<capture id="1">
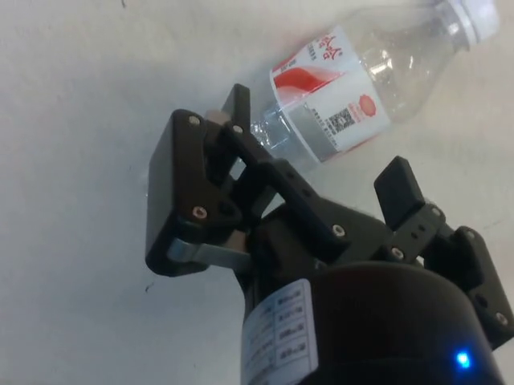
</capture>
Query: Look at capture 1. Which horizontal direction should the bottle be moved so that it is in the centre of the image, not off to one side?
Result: Left
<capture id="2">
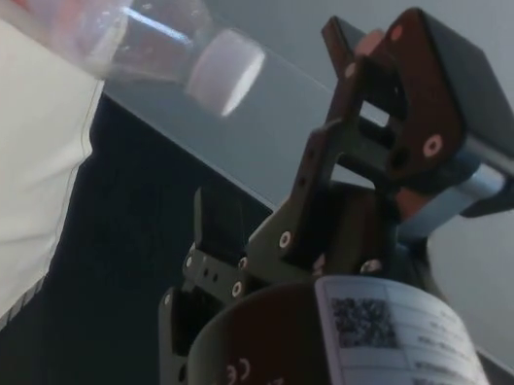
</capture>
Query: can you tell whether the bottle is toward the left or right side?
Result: Left
